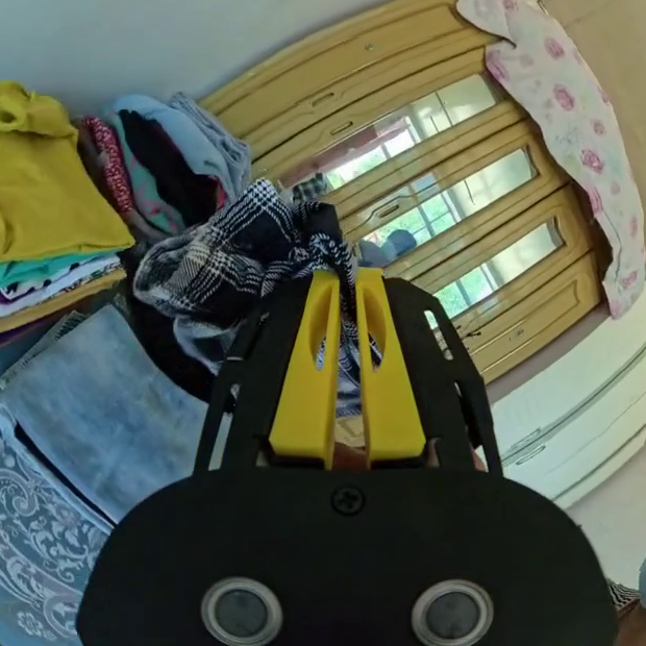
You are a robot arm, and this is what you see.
pixel (x=423, y=87) depth (from camera) ... 891 mm.
pixel (x=542, y=192) depth (from camera) ... 1005 mm.
pixel (x=578, y=233) depth (from camera) ... 1037 mm.
pixel (x=402, y=352) depth (from camera) ... 85 mm.
pixel (x=415, y=21) depth (from camera) ... 752 mm.
pixel (x=229, y=101) depth (from camera) ... 896 mm.
distance from camera to pixel (x=107, y=306) ... 395 mm.
pixel (x=415, y=21)–pixel (x=423, y=87) distance ... 325 mm.
